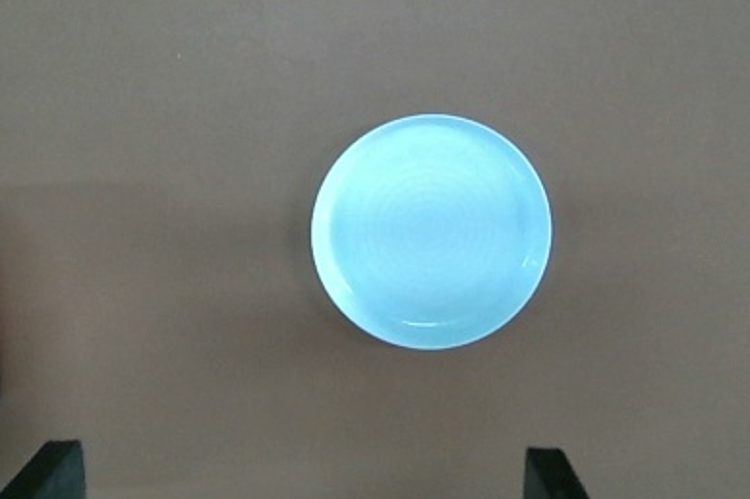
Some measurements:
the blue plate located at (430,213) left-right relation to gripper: Right.
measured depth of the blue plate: 58.6 centimetres.
